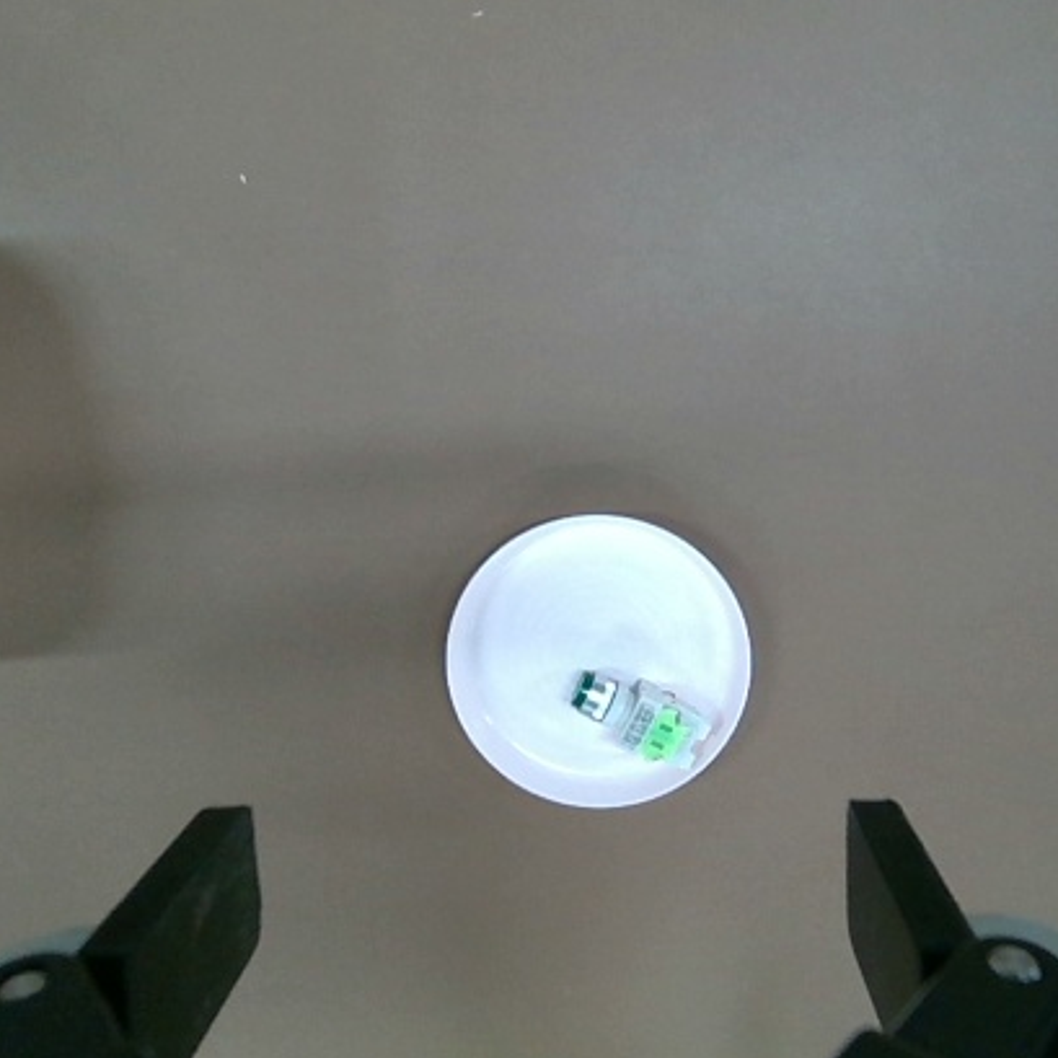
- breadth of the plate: 7 inches
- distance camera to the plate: 24 inches
